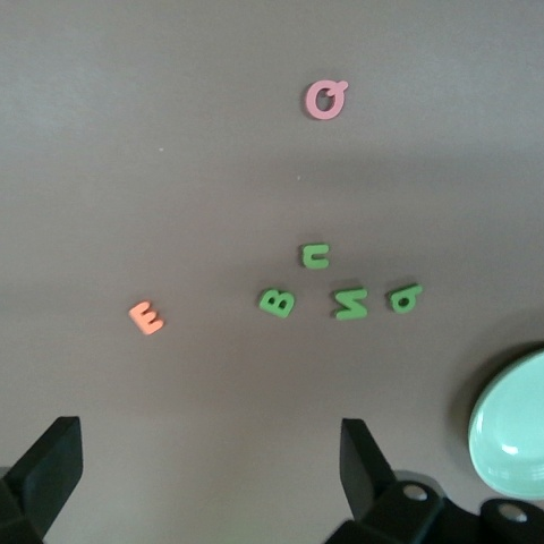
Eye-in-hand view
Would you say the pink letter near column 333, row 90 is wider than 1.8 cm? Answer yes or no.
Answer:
Yes.
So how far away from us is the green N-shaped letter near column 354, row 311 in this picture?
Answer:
44.3 cm or so.
